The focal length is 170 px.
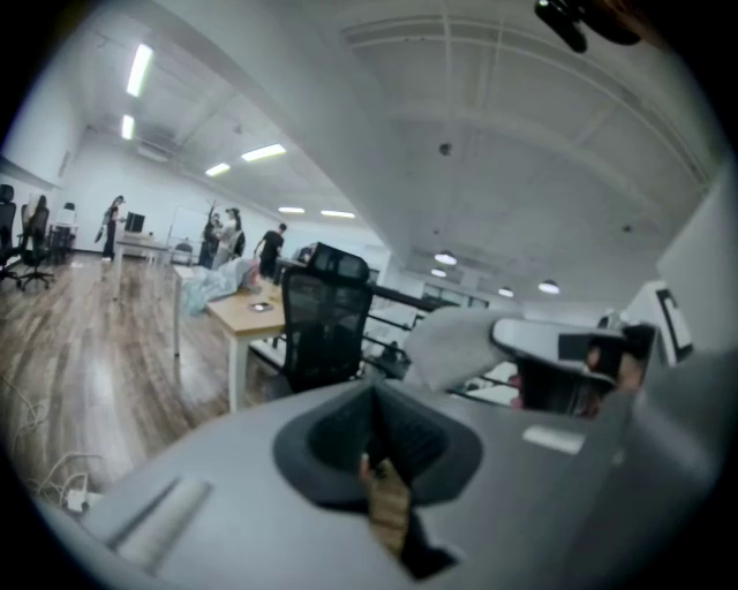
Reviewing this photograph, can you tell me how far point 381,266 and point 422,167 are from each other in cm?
352.9

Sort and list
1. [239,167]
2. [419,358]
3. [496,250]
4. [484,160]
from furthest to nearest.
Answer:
[496,250] → [239,167] → [484,160] → [419,358]

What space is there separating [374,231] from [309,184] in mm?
2194

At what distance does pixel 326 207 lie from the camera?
195.57 inches

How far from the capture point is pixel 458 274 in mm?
6496

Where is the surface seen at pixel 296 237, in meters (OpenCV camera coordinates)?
(-2.713, -2.129, 5.994)

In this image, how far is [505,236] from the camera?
3.835 m

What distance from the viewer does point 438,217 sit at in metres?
4.150

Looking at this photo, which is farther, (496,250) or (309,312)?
(496,250)

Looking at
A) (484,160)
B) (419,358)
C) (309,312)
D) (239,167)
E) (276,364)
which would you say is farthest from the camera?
(239,167)

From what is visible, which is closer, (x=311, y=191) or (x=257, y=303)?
(x=257, y=303)

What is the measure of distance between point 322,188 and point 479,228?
4.283 metres

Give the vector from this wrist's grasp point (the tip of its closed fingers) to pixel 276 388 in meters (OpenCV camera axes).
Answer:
(-0.299, 0.240, 0.352)

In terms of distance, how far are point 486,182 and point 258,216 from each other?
643.1 cm

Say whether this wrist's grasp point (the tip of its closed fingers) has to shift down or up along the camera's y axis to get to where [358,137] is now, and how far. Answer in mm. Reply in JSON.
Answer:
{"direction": "up", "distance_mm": 2011}

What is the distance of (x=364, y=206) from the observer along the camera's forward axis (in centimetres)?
268.9

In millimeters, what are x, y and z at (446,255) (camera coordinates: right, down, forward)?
(2056, -1064, 4339)

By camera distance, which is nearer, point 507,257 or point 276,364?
point 276,364

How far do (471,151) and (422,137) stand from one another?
2.829ft

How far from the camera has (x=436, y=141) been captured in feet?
7.359

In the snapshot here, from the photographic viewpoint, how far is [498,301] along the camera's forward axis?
6038 millimetres

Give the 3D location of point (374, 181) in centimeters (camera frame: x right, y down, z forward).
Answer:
(7.0, -183.3, 249.5)

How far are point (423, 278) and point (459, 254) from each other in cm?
177.0

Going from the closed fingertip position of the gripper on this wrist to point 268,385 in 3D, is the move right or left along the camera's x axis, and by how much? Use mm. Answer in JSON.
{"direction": "left", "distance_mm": 331}

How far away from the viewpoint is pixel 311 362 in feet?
2.514

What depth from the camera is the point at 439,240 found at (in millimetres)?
5296

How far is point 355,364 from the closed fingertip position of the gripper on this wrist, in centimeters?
92.2
